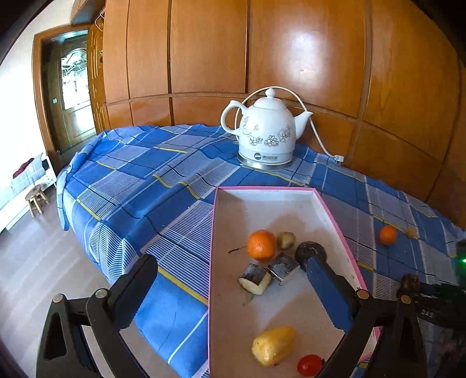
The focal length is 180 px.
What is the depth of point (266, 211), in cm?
30.8
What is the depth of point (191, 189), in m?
0.34
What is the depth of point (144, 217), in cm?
25.8
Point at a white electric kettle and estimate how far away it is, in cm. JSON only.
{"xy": [267, 133], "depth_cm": 38.1}
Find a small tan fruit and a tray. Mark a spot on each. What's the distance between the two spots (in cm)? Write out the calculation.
Small tan fruit: at (285, 239), depth ≈ 23.4 cm
Tray: at (243, 210), depth ≈ 30.9 cm
Offset across the image ≈ 6.4 cm
Depth offset = 30.9 - 23.4 = 7.5 cm
Total distance = sqrt(offset across the image^2 + depth offset^2) = sqrt(6.4^2 + 7.5^2) = 9.9 cm
